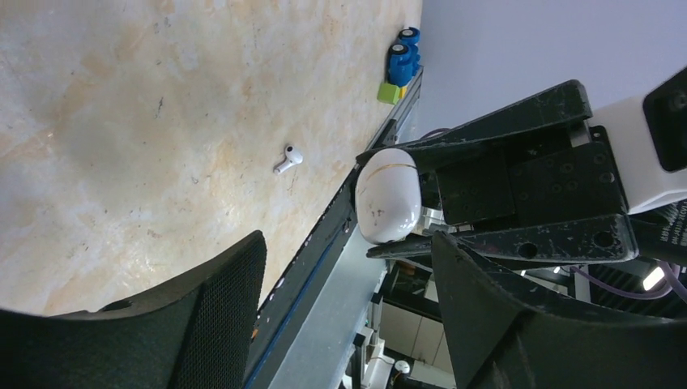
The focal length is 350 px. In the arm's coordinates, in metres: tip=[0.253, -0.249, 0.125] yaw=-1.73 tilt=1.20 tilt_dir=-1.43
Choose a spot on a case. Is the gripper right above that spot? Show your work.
Case: at (389, 207)
Spot straight below the gripper: (153, 185)
Gap right in the image ≈ 0.022 m
Gap up in the image ≈ 0.006 m (as if seen from straight overhead; perspective puts the point's pixel below the landing spot)
Image right, in the arm's axes = (cos(yaw), sin(yaw)) = (cos(-1.73), sin(-1.73)) = (-0.159, -0.987)
Image up, in the arm's axes = (-sin(yaw), cos(yaw)) = (0.987, -0.159)
Move = gap right × image right + gap up × image up = 0.022 × (-0.159, -0.987) + 0.006 × (0.987, -0.159) = (0.002, -0.023) m
Target = tip + move = (0.253, -0.249) + (0.002, -0.023) = (0.255, -0.272) m
Length of the move = √(0.002² + (-0.023)²) = 0.023 m
Lined up (within 0.02 m)? 0.023 ≥ 0.02, so no
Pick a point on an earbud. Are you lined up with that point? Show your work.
Earbud: at (288, 159)
Spot straight below the gripper: (153, 185)
Gap right in the image ≈ 0.128 m
Gap up in the image ≈ -0.046 m (as if seen from straight overhead; perspective puts the point's pixel above the landing spot)
Image right, in the arm's axes = (cos(yaw), sin(yaw)) = (cos(-1.73), sin(-1.73)) = (-0.159, -0.987)
Image up, in the arm's axes = (-sin(yaw), cos(yaw)) = (0.987, -0.159)
Move = gap right × image right + gap up × image up = 0.128 × (-0.159, -0.987) + (-0.046) × (0.987, -0.159) = (-0.066, -0.119) m
Target = tip + move = (0.253, -0.249) + (-0.066, -0.119) = (0.187, -0.368) m
Length of the move = √((-0.066)² + (-0.119)²) = 0.136 m
Lined up (within 0.02 m)? 0.136 ≥ 0.02, so no
